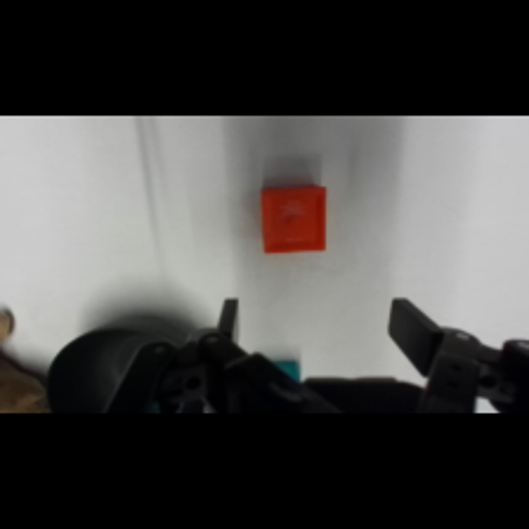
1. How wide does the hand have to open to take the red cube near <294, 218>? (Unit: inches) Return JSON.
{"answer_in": 2}
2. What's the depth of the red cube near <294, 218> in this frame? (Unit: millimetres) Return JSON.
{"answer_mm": 249}
